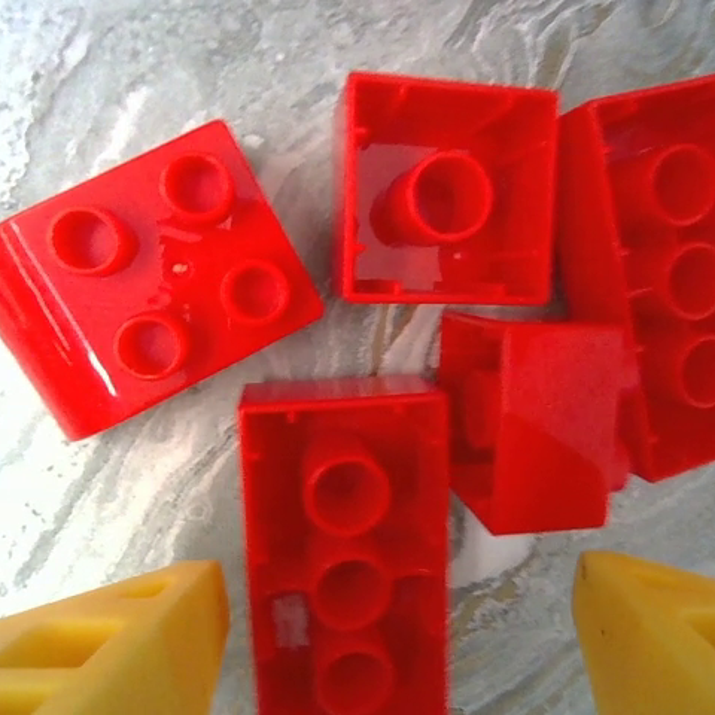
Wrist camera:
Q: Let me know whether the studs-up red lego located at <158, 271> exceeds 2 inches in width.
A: Nope
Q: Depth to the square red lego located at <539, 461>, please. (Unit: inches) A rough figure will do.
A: 3
